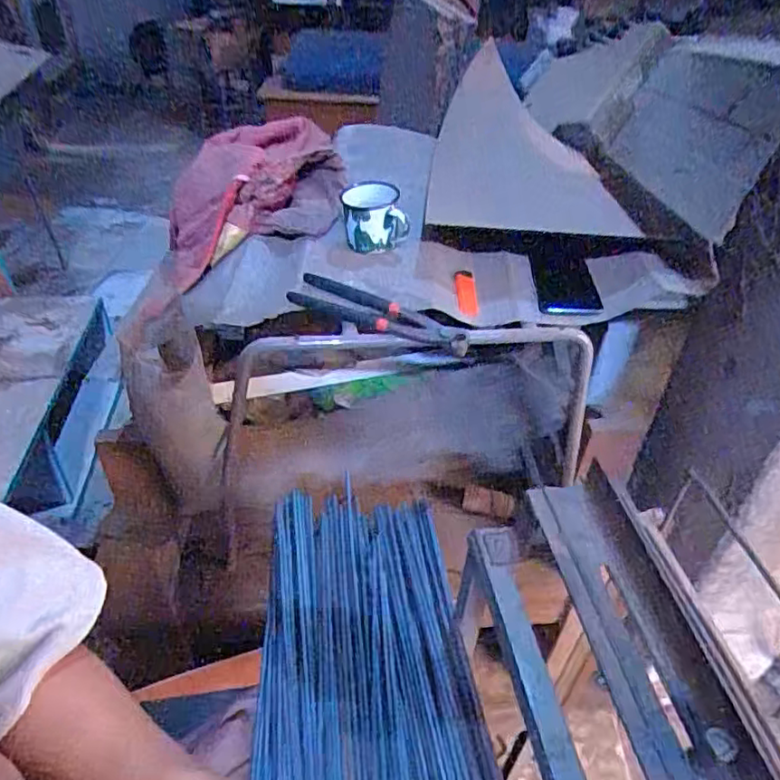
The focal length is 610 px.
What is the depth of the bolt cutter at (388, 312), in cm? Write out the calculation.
Edges: (291, 291), (463, 357)
True size across the line of sight ~ 21.4 cm
Apparent size = sqrt((463 - 291)**2 + (357 - 291)**2) = 184 px
Distance from the camera = focal length * true size / apparent size = 610 * 21.4 / 184 = 70.9 cm
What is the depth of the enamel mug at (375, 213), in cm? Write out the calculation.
Edges: (375, 181), (375, 252)
True size across the line of sight ~ 9.2 cm
Apparent size = 252 - 181 = 71 px
Distance from the camera = focal length * true size / apparent size = 610 * 9.2 / 71 = 79.0 cm
